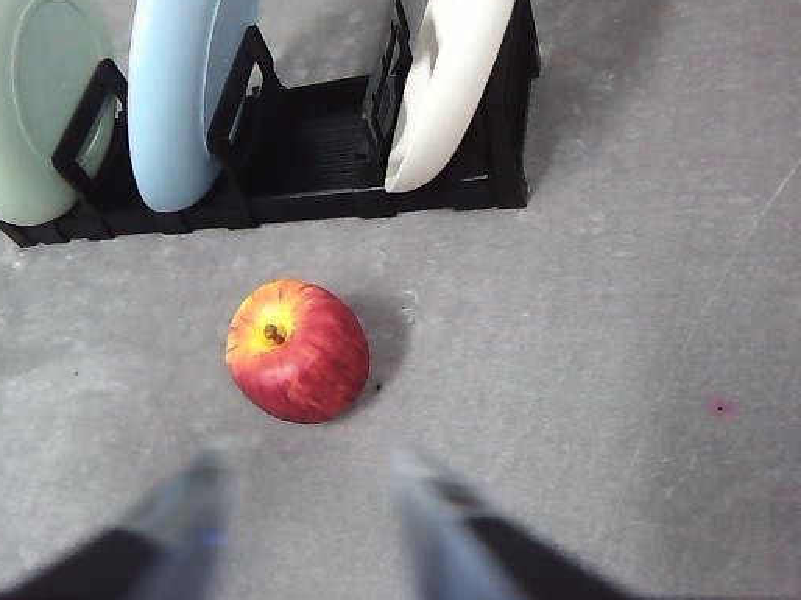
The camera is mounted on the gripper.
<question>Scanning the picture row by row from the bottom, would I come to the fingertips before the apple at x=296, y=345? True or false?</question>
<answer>True.</answer>
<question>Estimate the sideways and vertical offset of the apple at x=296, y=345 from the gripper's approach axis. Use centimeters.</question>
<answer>0.8 cm left, then 5.7 cm down.</answer>
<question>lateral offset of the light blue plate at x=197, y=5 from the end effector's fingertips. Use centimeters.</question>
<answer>5.8 cm left.</answer>
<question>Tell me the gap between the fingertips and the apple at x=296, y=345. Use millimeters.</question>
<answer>202 mm.</answer>
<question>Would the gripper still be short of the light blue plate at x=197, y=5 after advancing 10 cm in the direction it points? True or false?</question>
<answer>True.</answer>
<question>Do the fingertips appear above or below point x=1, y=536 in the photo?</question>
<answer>Above.</answer>
